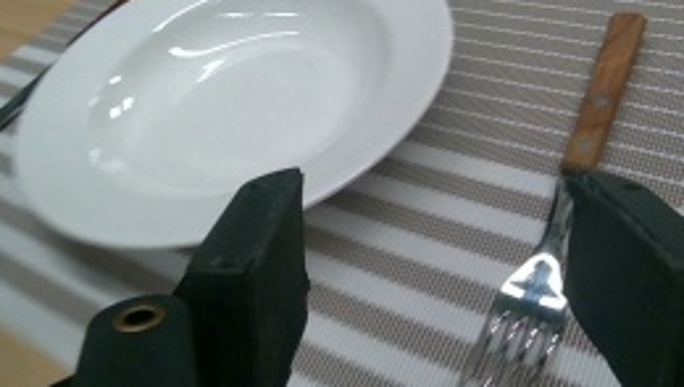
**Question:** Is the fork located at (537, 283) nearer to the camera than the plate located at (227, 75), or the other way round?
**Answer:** The fork

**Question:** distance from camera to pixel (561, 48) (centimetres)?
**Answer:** 27 centimetres

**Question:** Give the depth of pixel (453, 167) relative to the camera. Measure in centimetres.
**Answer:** 24 centimetres

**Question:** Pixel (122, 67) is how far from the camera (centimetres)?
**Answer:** 32 centimetres

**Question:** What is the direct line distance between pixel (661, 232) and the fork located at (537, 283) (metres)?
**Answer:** 0.13 metres

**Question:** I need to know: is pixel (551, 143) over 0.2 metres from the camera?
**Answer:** Yes

